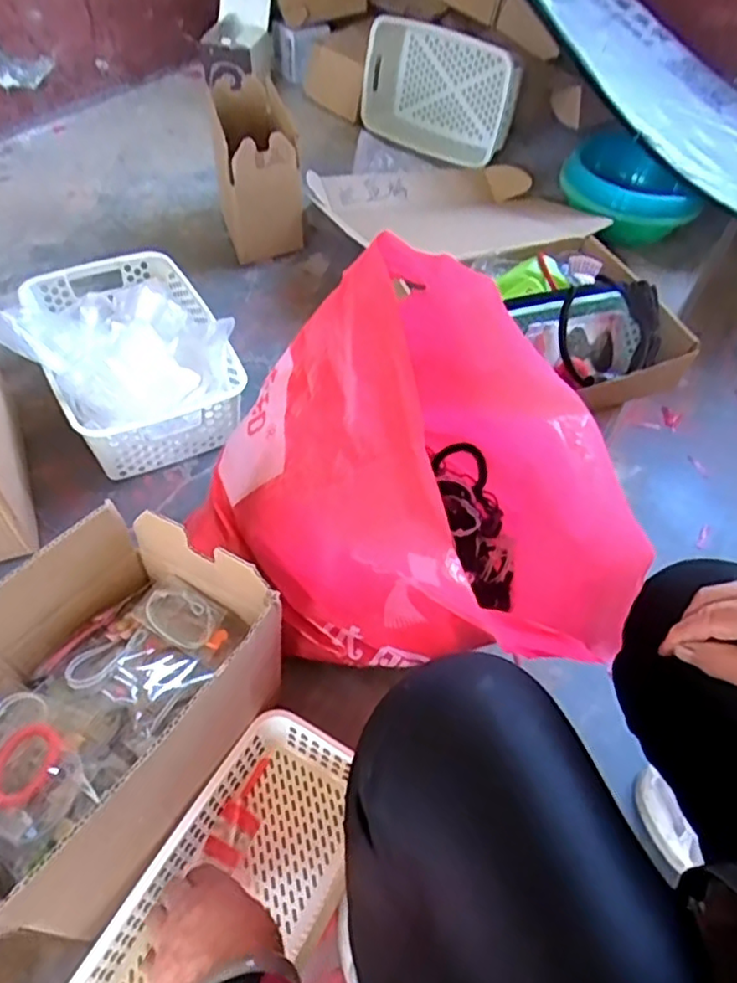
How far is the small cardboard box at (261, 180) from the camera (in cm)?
101.5
